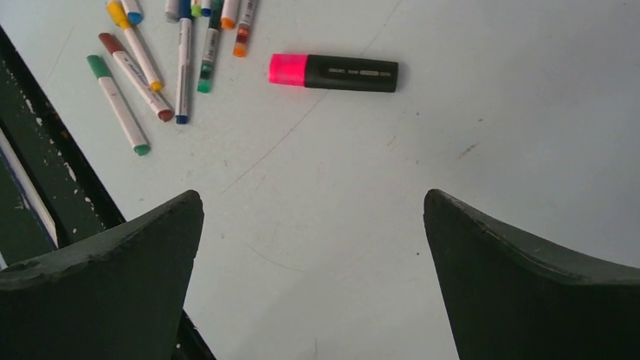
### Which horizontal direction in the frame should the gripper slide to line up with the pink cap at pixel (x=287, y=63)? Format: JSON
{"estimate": "left"}

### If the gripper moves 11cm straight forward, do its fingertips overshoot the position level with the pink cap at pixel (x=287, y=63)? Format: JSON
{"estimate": false}

